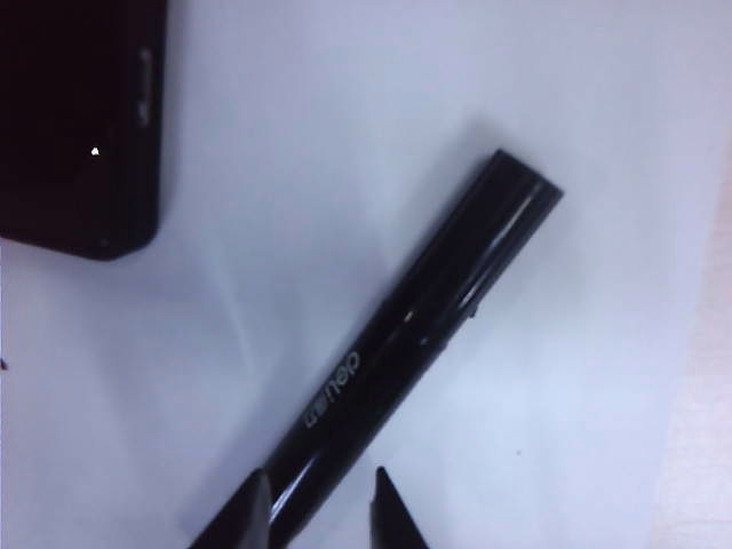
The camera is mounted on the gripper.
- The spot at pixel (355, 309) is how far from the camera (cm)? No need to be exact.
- 12cm.
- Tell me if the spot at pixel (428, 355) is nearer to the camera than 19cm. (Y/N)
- Y.
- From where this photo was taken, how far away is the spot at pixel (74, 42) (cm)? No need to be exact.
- 10cm.
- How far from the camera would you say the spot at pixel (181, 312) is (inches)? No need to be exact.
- 5in.
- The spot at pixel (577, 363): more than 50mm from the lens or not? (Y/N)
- Y.
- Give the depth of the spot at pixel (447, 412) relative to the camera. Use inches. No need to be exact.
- 5in.
